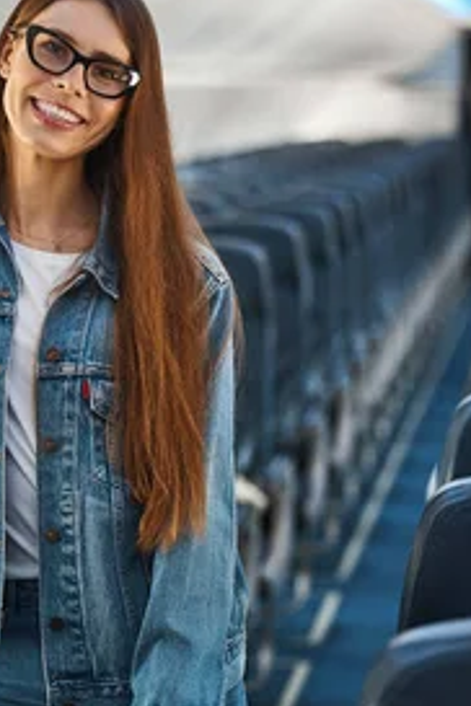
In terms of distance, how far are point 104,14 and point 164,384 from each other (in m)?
0.54

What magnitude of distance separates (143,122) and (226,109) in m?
18.8

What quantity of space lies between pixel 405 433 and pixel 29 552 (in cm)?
1189

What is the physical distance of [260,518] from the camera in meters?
8.59

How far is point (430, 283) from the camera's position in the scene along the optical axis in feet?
61.5

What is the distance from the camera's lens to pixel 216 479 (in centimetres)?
311

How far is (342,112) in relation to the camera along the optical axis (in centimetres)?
3095

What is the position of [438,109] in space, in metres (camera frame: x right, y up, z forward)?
(2.82, 3.38, 30.61)

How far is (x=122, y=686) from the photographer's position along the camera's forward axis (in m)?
3.05

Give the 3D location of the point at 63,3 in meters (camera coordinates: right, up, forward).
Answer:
(-0.24, 0.50, 3.11)

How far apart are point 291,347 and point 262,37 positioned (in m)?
8.98

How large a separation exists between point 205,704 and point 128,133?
819mm

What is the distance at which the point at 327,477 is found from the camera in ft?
37.0

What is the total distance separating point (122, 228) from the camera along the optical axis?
3.14 meters

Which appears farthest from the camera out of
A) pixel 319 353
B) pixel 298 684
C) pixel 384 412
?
pixel 384 412

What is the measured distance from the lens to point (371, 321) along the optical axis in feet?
41.9

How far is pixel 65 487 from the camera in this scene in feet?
9.94

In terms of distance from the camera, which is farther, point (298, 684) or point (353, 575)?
point (353, 575)

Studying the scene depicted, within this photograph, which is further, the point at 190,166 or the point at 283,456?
the point at 190,166

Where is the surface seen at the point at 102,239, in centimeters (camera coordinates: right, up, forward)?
(-19, 16, 315)

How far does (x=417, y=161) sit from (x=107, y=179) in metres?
16.5

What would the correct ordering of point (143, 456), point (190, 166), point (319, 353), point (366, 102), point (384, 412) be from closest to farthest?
point (143, 456) < point (319, 353) < point (384, 412) < point (190, 166) < point (366, 102)

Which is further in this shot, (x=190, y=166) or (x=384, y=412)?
(x=190, y=166)
